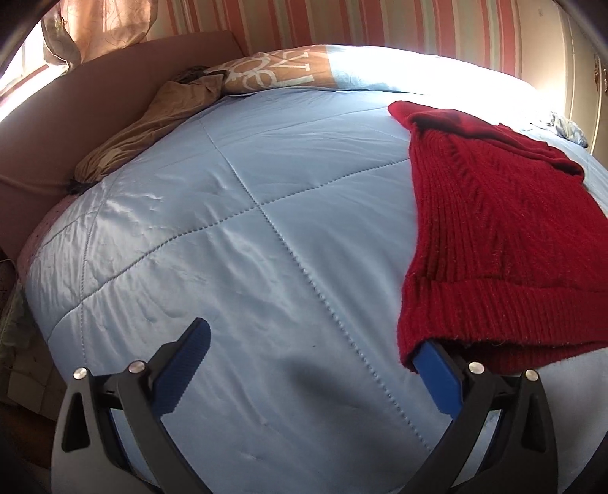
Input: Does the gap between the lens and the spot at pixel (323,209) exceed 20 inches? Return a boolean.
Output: False
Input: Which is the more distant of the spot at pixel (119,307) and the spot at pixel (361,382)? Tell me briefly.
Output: The spot at pixel (119,307) is more distant.
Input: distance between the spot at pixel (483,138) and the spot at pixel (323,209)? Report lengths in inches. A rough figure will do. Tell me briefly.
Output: Looks like 14 inches.
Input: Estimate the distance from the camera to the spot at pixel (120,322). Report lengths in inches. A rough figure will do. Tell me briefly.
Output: Looks like 6 inches.
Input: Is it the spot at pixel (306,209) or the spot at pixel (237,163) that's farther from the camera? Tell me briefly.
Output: The spot at pixel (237,163) is the more distant one.
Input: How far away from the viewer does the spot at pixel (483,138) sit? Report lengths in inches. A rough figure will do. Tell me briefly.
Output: The camera is 11 inches from the spot at pixel (483,138).
